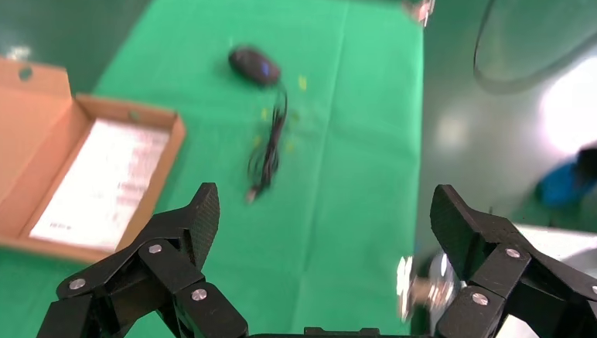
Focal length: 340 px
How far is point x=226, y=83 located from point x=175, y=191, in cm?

About 21.6 cm

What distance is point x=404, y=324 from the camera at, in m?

About 0.415 m

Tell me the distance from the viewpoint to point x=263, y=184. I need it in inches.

About 19.9 in

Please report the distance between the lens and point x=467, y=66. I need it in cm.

About 63.4 cm

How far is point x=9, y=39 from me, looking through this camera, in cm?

About 64.8 cm

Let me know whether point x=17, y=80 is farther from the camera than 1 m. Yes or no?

No

